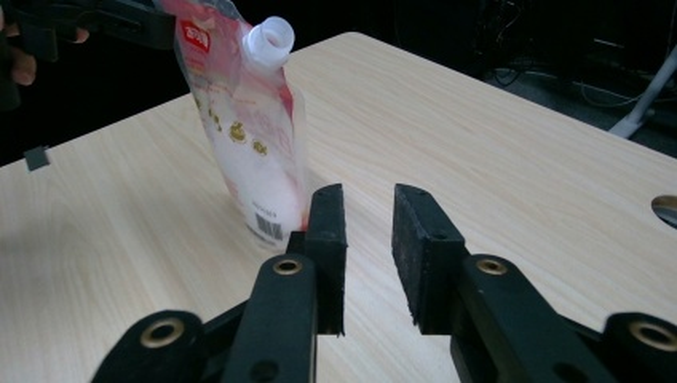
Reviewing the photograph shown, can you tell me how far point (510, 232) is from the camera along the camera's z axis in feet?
1.03

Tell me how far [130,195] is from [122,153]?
8.1 cm

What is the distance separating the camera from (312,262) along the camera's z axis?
0.07 metres

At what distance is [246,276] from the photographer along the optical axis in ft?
0.97

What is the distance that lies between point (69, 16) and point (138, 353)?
22.1cm

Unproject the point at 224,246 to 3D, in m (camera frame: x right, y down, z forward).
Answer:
(-0.104, 0.051, 0.318)

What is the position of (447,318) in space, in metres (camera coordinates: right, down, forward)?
(0.025, 0.029, 0.079)

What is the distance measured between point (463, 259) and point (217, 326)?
0.05 m

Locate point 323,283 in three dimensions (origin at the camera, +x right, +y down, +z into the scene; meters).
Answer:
(-0.003, 0.020, 0.077)

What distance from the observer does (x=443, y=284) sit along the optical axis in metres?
0.08

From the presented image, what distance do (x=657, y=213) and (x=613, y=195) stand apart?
0.04 m

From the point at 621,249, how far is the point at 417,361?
0.21m

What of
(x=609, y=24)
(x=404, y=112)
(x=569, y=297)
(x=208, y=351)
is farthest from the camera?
(x=609, y=24)

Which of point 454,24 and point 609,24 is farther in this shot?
point 609,24

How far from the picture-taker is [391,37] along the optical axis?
4.933 ft

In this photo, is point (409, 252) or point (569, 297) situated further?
point (569, 297)

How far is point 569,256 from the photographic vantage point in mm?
294

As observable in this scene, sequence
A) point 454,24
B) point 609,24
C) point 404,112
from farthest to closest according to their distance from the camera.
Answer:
point 609,24 > point 454,24 > point 404,112

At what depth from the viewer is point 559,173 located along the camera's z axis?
364mm

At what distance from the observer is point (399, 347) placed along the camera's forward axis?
24.9cm

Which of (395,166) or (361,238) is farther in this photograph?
(395,166)

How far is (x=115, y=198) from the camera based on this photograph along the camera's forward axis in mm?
367

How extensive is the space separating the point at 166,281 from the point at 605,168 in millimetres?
448
